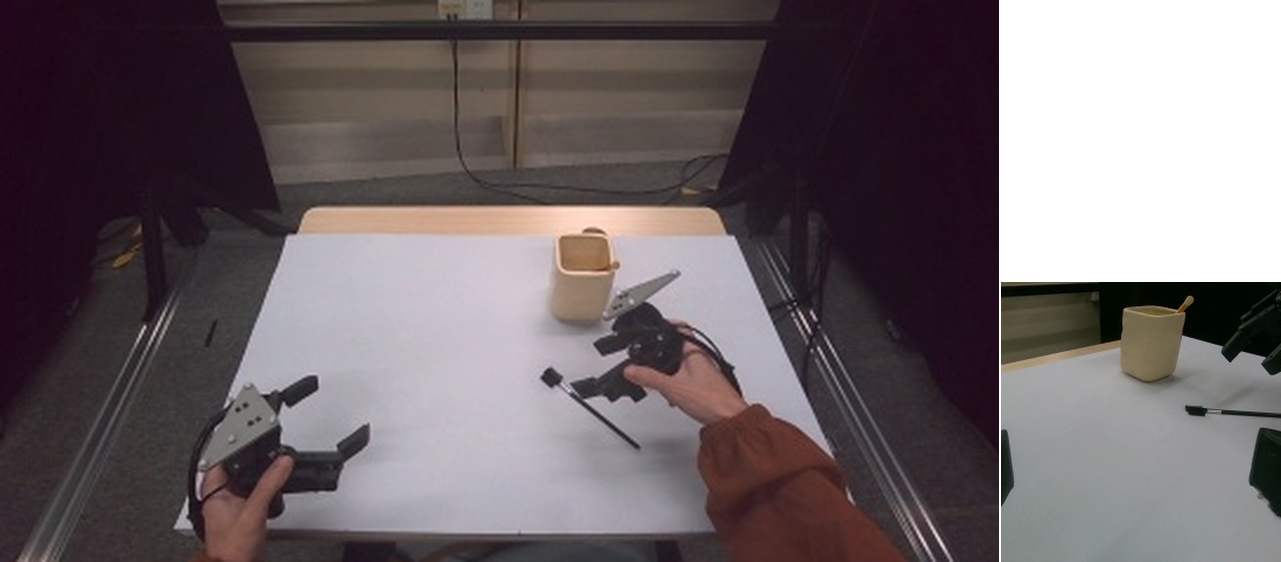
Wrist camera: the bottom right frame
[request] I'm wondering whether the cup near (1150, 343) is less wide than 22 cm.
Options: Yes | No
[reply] Yes
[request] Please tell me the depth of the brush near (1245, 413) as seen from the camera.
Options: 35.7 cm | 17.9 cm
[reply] 35.7 cm
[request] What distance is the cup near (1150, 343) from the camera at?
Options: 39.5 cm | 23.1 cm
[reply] 39.5 cm
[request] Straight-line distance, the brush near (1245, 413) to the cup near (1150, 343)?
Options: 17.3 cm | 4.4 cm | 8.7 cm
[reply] 17.3 cm
